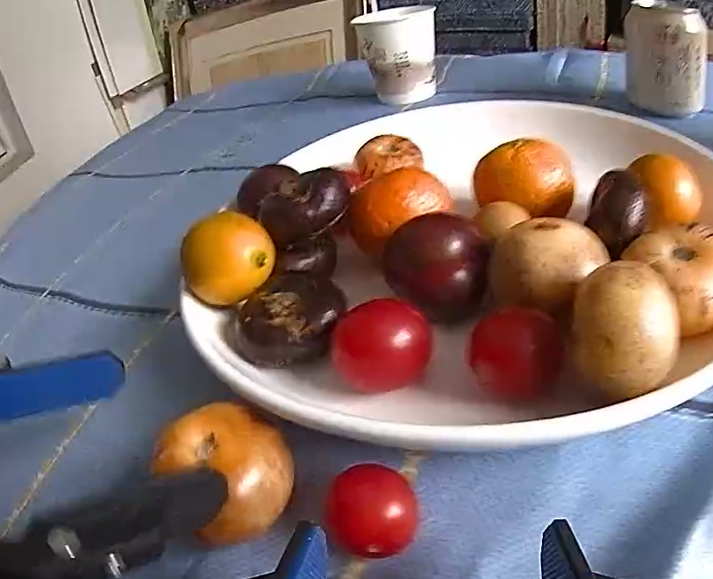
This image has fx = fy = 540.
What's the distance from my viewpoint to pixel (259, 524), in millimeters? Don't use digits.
one hundred fifty millimetres
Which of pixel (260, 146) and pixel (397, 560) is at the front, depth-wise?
pixel (397, 560)
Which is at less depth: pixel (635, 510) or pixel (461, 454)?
pixel (635, 510)
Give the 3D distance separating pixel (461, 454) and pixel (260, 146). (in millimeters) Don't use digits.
three hundred sixty-five millimetres
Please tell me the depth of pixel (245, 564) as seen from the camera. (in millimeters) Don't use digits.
one hundred fifty-two millimetres
